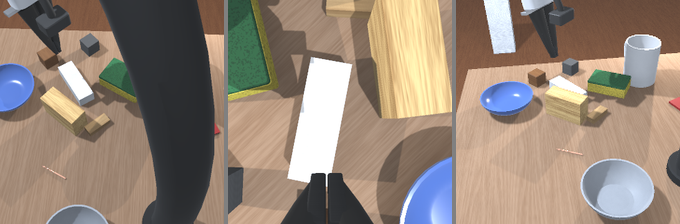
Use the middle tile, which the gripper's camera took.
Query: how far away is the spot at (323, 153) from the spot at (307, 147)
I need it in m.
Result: around 0.014 m
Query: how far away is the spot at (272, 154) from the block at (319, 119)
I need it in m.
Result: around 0.065 m
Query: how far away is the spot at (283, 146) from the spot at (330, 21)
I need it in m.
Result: around 0.132 m
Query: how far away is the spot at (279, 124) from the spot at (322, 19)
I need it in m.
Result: around 0.111 m
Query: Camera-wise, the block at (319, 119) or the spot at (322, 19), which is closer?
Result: the block at (319, 119)
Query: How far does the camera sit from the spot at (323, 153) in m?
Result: around 0.172 m
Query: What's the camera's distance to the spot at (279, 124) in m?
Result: around 0.198 m
